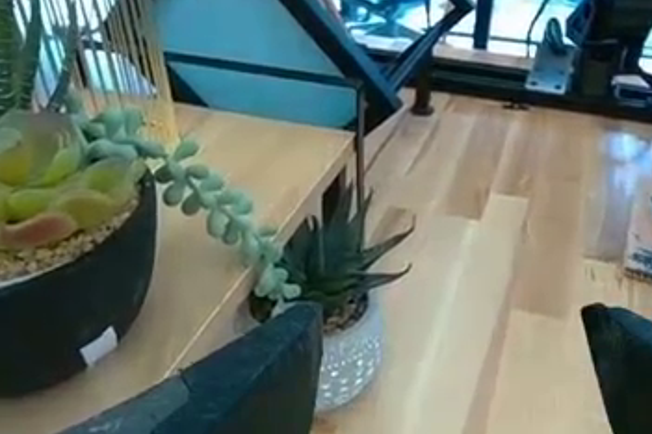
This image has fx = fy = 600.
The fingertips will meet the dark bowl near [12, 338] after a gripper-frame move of 12.4 cm left, 3.3 cm down and 5.3 cm forward.
